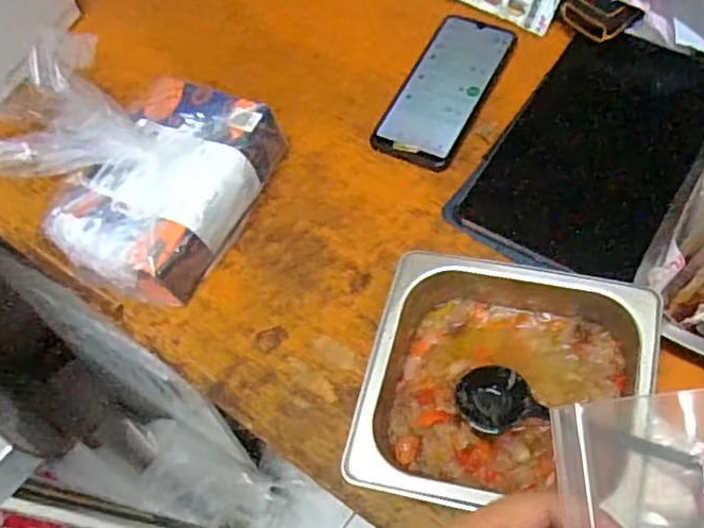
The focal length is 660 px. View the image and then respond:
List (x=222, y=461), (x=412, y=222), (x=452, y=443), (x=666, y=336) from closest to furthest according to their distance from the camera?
(x=452, y=443), (x=666, y=336), (x=412, y=222), (x=222, y=461)

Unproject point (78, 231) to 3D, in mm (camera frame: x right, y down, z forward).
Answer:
(-209, -23, 556)

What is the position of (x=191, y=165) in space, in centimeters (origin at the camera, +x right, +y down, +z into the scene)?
(-12.8, -7.9, 57.6)

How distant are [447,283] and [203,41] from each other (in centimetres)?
43.6

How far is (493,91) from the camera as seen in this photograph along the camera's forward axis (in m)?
0.624

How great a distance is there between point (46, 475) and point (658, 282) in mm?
987

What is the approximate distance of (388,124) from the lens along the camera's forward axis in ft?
2.042

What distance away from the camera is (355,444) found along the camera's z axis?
387 millimetres

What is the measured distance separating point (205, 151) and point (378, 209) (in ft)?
0.494

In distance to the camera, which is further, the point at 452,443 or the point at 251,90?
the point at 251,90

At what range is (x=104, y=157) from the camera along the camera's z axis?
54.5cm

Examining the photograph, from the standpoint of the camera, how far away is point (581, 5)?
2.022 ft

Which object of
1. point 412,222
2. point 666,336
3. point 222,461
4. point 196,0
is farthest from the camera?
point 222,461

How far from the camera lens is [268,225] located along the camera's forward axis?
1.979ft

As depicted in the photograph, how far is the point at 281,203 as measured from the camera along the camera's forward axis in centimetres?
61.0

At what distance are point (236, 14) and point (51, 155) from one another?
12.76 inches

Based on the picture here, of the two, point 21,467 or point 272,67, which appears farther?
point 272,67

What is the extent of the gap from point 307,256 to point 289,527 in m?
0.873

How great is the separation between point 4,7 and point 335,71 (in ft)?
1.029

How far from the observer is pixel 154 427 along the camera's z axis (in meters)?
1.244

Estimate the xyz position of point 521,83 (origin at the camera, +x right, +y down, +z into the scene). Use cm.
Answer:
(16.3, -17.0, 61.9)

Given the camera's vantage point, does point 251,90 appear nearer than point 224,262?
No

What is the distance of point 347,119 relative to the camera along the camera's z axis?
0.650 m
